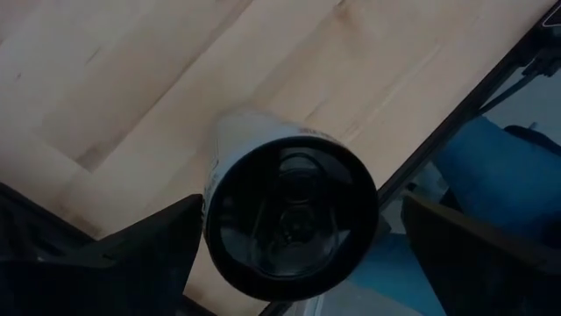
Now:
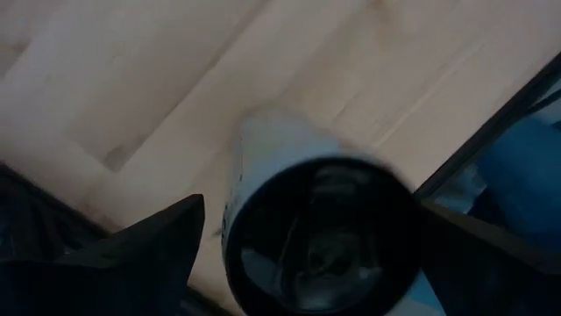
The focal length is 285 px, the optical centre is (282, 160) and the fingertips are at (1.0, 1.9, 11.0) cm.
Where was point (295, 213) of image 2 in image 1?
[265, 189]
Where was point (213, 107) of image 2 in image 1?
[189, 109]
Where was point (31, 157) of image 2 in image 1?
out of view
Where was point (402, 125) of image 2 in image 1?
[367, 125]
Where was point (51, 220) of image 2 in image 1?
[22, 220]
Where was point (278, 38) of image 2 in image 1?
[253, 40]
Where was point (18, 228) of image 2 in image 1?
out of view
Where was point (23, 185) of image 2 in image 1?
out of view
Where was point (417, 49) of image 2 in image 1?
[381, 56]
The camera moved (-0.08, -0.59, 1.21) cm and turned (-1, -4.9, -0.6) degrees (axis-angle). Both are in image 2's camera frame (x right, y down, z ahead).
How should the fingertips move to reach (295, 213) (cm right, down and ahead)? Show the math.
In image 1: (265, 189)
Lens distortion: small
With the camera's turn undone = (265, 189) rotated by (1, 4.9, 0.6) degrees = (289, 184)
Parallax in y = 184 - 213 = -29 px
Pixels from centre = 184 - 160 = 24 px
Depth = (focal length * move down - pixels from centre * move ahead) / parallax = (285 * (-0.59) - 24 * 1.21) / (-29) = (-168.15 - 29.04) / (-29) = -197.19 / (-29) = 6.8 cm
Right of the camera = (x - centre x) * depth / focal length = (295 - 282) * 6.8 / 285 = 0.3 cm
Down from the camera = (y - centre y) * depth / focal length = (213 - 160) * 6.8 / 285 = 1.3 cm
From the fingertips = (right, down, depth) - fingertips = (0.3, 1.3, 6.8) - (1.0, 1.9, 11.0) = (-0.7, -0.6, -4.2) cm
If I closed now, would that point be between the fingertips? no
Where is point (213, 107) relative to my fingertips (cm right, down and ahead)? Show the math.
In image 1: (189, 109)
Lens distortion: small
With the camera's turn undone = (189, 109) rotated by (1, 4.9, 0.6) degrees = (216, 104)
Parallax in x = 216 - 213 = 3 px, too small to triangulate
Depth: about 21.4 cm
Right of the camera = (x - centre x) * depth / focal length = (213 - 282) * 21.4 / 285 = -5.2 cm
Down from the camera = (y - centre y) * depth / focal length = (107 - 160) * 21.4 / 285 = -4.0 cm
From the fingertips = (right, down, depth) - fingertips = (-5.2, -4.0, 21.4) - (1.0, 1.9, 11.0) = (-6.2, -5.9, 10.4) cm
If I closed now, would that point be between the fingertips? no
